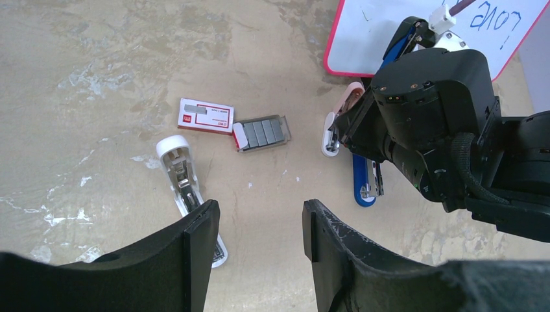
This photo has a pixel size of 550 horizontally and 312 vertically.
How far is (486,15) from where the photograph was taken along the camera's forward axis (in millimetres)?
453

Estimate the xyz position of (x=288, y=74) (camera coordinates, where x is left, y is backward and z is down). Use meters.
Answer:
(-0.014, -0.432, -0.130)

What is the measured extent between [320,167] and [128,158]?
257mm

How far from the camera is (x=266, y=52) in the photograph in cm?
42.6

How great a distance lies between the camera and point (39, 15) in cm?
32.7

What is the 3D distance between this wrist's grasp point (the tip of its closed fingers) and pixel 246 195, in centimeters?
22.7

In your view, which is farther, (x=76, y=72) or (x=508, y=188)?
(x=76, y=72)

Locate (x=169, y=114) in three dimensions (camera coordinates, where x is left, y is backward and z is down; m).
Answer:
(0.141, -0.357, -0.057)

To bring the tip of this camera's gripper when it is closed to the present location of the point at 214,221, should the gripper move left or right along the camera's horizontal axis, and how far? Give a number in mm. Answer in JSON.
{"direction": "left", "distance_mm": 23}

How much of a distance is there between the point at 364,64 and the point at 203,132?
0.263 metres

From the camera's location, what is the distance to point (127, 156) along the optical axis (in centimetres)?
33.0

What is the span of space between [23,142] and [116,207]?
0.118 metres

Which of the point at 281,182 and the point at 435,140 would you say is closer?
the point at 435,140

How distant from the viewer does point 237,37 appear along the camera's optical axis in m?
0.413

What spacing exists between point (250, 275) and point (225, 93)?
0.244 m

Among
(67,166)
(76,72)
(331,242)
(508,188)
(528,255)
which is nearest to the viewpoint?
(331,242)

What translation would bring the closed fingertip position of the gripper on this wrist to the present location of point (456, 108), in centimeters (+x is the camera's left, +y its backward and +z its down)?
(-12.2, -2.9, -5.7)

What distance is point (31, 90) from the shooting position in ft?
1.015

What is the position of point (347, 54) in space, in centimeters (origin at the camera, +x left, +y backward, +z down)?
(-10.1, -40.7, -15.2)

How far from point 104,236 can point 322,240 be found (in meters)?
0.295

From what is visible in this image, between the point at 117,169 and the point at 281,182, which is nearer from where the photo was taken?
the point at 117,169

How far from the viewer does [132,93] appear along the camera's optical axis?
346 millimetres

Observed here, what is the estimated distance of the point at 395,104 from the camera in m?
0.191

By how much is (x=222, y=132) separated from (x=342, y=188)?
0.197 m

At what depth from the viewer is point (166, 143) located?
24.3 centimetres

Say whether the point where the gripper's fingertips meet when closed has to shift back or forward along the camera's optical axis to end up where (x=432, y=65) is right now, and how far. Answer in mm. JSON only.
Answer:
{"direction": "forward", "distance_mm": 36}

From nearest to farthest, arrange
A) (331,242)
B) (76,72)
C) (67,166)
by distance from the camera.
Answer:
(331,242) → (67,166) → (76,72)
